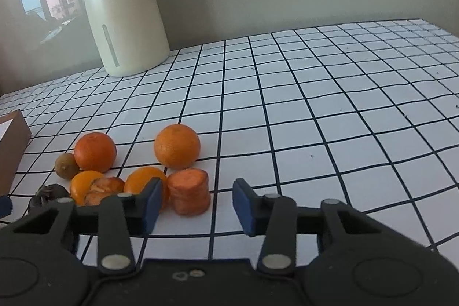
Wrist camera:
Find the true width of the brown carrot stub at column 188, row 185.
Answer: about 2.7 cm
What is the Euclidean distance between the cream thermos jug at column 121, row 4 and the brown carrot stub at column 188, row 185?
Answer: about 36.1 cm
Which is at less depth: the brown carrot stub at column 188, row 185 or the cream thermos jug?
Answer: the brown carrot stub
